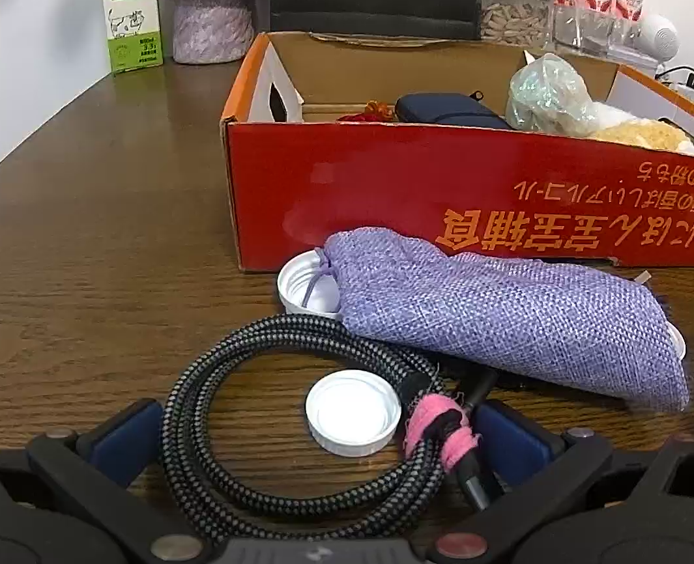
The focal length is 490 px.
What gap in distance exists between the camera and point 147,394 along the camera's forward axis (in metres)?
0.164

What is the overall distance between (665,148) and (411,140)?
0.624ft

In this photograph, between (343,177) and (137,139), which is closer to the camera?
(343,177)

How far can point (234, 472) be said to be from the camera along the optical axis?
14.1 cm

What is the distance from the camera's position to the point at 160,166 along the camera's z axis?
31.4 cm

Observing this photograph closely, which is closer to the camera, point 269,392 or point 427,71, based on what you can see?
point 269,392

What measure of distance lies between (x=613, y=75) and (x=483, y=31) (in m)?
0.230

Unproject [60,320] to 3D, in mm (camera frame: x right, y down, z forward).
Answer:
(-128, 17, 191)

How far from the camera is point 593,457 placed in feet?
0.273

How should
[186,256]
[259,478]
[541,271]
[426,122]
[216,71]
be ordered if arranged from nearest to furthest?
[259,478], [541,271], [186,256], [426,122], [216,71]

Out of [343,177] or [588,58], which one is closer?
[343,177]

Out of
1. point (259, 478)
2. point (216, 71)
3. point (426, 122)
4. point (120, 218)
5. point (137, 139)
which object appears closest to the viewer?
point (259, 478)

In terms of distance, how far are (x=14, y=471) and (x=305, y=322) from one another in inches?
4.45

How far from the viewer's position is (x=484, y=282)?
6.18 inches

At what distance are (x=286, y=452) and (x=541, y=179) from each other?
0.148 m

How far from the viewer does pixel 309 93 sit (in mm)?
383

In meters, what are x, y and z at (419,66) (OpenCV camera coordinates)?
(0.062, -0.178, 0.374)

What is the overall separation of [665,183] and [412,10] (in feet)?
1.465

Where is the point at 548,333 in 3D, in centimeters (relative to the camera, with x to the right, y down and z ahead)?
(6.3, 1.6, 14.2)

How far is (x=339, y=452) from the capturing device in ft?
0.479

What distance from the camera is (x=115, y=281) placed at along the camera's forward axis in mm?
214

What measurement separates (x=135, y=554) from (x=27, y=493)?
1.67 inches

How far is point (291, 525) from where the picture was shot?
4.96 inches
